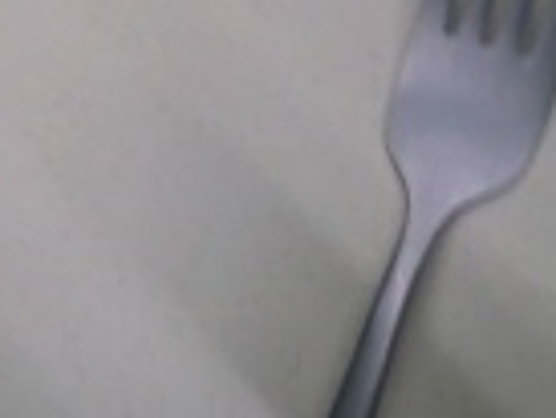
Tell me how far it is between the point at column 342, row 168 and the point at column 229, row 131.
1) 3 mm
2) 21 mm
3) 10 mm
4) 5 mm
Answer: 2) 21 mm
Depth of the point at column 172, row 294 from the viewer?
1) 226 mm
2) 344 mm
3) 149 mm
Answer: 3) 149 mm
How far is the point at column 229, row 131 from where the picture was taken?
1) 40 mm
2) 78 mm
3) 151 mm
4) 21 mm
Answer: 3) 151 mm
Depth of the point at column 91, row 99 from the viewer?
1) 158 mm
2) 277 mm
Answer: 1) 158 mm
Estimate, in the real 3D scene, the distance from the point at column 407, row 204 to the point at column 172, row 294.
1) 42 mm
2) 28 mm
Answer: 1) 42 mm
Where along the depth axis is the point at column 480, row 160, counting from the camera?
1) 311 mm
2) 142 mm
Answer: 2) 142 mm
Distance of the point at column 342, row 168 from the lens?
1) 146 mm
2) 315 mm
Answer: 1) 146 mm
